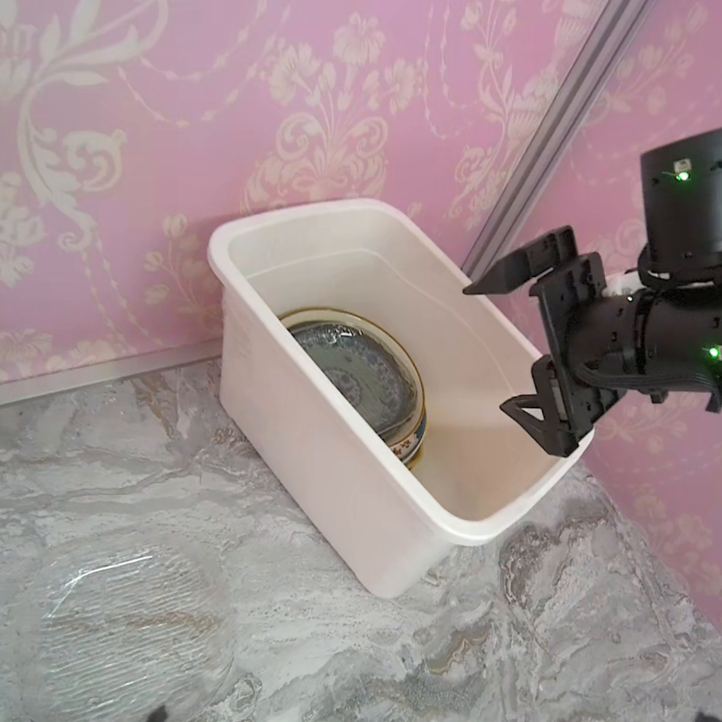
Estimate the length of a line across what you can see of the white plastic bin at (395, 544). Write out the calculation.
True span ≈ 32.9 cm
Opposite edges: (250, 216), (501, 533)
Span in the image = √((501 − 250)² + (533 − 216)²) = 404 px
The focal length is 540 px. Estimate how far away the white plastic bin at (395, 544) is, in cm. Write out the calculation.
Depth = focal length × true span ÷ span in the image = 540 × 32.9 ÷ 404 = 44.0 cm
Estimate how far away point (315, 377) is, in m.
0.398
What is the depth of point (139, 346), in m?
0.566
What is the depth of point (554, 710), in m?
0.527
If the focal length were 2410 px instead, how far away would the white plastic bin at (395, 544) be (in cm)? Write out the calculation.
Depth = focal length × true span ÷ span in the image = 2410 × 32.9 ÷ 404 = 196.3 cm
